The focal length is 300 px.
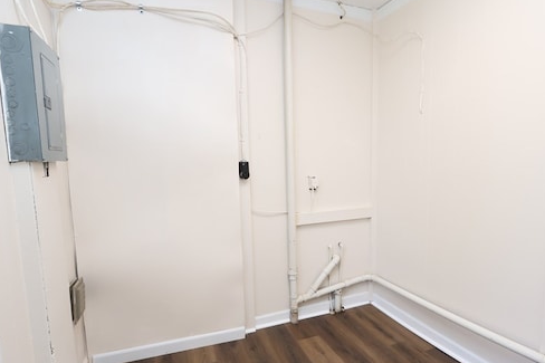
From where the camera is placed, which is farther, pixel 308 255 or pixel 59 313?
pixel 308 255

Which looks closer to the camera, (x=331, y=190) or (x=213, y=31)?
(x=213, y=31)

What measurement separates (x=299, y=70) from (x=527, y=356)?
2.35m

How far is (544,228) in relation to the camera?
1.39m

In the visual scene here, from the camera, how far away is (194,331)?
2.21 meters

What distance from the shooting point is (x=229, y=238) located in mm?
2262

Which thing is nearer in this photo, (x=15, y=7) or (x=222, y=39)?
(x=15, y=7)

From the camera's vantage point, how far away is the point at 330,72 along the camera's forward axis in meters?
2.56

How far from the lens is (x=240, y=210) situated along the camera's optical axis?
2.32 m

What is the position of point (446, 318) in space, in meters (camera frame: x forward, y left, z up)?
(1.93, -1.20, -0.95)

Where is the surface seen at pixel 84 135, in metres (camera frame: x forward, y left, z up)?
(2.00, 1.14, 0.27)

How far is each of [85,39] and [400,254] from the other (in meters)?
2.64

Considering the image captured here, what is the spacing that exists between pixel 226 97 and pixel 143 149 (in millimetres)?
654

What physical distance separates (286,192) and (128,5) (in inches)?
62.7

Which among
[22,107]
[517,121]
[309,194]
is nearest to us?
[22,107]

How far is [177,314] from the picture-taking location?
2.17 meters

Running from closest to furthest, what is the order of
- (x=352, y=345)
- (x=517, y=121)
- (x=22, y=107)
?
(x=22, y=107) < (x=517, y=121) < (x=352, y=345)

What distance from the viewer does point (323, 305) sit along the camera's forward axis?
8.54ft

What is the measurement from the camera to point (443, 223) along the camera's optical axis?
1.98 m

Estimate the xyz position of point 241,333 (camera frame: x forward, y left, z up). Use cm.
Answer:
(228, 23, -116)

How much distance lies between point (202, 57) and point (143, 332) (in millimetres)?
1924

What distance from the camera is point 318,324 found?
95.5 inches

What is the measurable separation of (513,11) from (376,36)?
1.20 meters
